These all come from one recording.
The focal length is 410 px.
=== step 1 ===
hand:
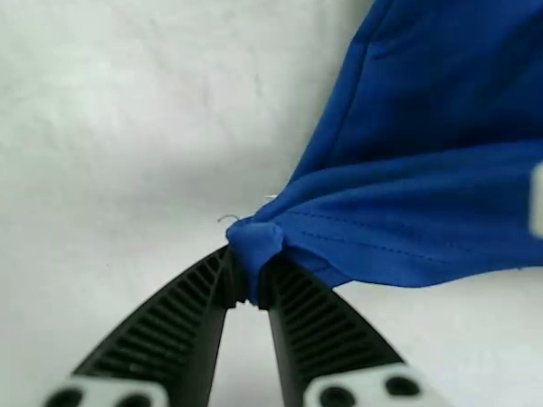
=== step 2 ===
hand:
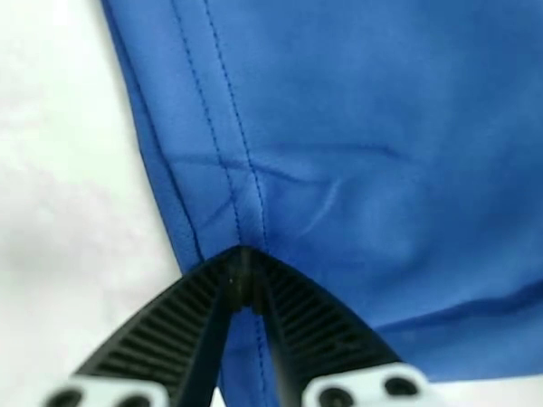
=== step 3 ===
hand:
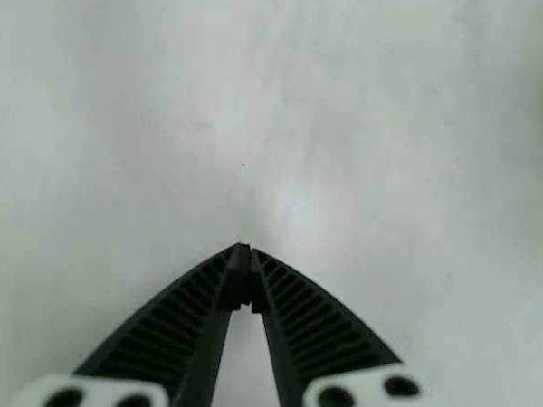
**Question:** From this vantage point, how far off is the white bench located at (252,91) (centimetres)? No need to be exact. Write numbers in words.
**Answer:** fifteen centimetres

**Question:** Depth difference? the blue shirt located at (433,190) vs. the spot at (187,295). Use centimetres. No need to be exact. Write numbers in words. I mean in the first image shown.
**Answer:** four centimetres

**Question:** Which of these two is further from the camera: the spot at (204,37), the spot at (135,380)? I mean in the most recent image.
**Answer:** the spot at (204,37)

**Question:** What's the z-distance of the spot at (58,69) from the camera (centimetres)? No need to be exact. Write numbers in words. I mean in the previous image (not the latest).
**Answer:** eleven centimetres

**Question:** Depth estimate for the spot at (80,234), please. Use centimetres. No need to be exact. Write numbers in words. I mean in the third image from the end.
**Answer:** nineteen centimetres

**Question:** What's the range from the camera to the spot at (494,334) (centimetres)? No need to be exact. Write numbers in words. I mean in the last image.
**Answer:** thirteen centimetres

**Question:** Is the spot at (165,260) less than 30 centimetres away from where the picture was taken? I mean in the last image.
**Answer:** yes

